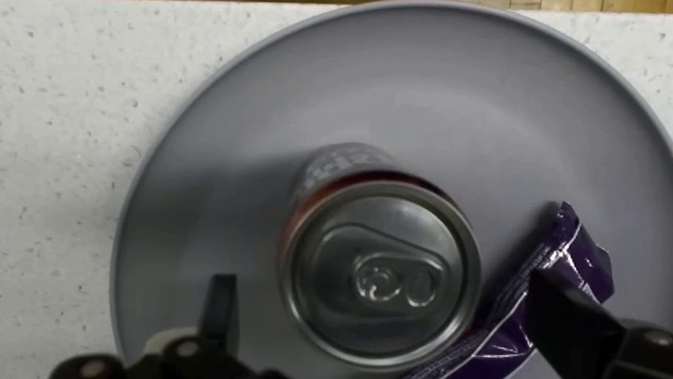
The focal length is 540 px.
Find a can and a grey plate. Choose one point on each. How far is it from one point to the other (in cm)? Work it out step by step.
Can: pixel (379, 270), depth ≈ 14.4 cm
Grey plate: pixel (441, 81), depth ≈ 23.0 cm
Difference in the image plane ≈ 8.6 cm
Depth difference = 23.0 - 14.4 = 8.6 cm
Total distance = √(difference in the image plane² + depth difference²) = √(8.6² + 8.6²) = 12.2 cm
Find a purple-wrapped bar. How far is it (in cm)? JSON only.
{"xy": [461, 377], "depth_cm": 23.2}
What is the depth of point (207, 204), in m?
0.246
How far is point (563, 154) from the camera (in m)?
0.238
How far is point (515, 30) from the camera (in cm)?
21.7
